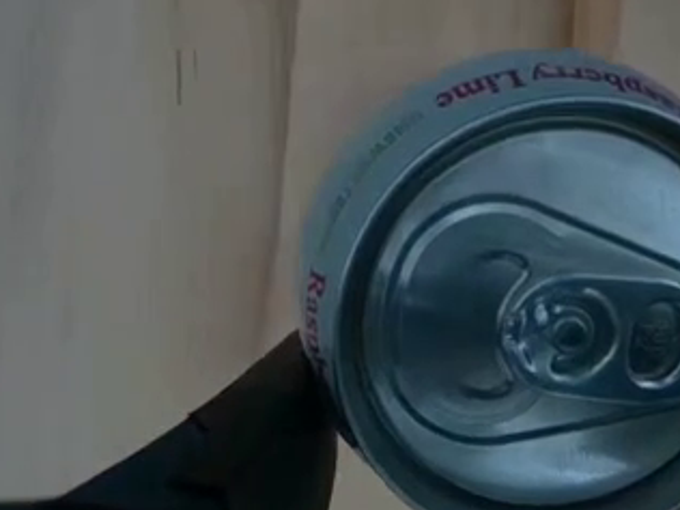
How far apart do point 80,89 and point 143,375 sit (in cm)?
8.4

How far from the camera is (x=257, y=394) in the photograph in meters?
0.080

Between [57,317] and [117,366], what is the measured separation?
0.073 feet

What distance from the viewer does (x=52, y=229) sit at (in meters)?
0.213

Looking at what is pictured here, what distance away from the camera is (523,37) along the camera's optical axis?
19.6 cm

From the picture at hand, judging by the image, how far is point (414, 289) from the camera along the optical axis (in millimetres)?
79

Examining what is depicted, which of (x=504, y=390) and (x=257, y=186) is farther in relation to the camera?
(x=257, y=186)

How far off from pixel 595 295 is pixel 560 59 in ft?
0.096

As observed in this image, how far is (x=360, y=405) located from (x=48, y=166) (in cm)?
16.1

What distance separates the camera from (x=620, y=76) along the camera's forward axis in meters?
0.078

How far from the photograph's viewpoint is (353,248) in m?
0.078

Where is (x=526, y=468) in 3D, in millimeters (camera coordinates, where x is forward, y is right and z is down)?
(81, 22, 25)

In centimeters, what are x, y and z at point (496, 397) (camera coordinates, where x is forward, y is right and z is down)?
(8.0, 1.8, 1.6)

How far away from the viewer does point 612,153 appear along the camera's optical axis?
2.99 inches

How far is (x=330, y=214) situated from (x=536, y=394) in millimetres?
33

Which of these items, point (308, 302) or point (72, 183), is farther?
point (72, 183)

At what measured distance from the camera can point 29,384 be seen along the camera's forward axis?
0.713 feet

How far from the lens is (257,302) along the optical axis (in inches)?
8.24

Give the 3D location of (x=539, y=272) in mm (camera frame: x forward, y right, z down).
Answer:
(78, 23, 2)

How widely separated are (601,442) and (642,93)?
1.62 inches

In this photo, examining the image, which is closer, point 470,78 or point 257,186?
point 470,78
